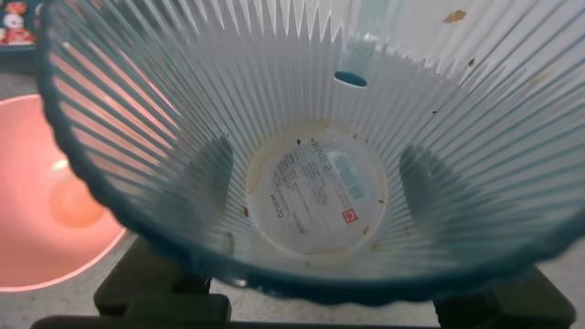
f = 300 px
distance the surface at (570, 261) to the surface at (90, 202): 57.0cm
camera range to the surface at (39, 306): 25.7cm
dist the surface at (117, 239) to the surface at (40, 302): 12.0cm
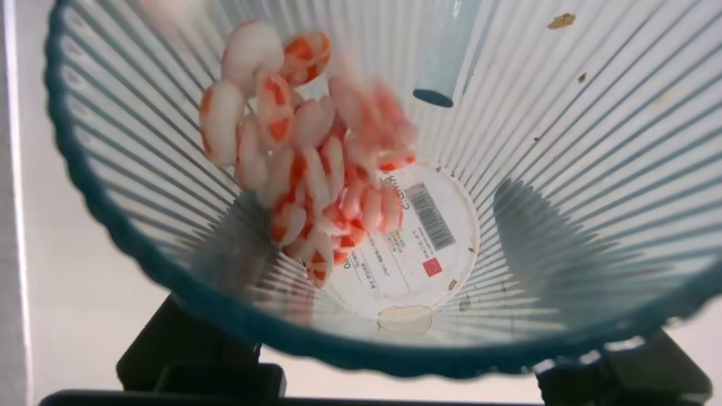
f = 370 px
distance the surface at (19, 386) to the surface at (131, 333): 21.9cm
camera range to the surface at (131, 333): 40.1cm
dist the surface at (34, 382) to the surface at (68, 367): 8.6cm
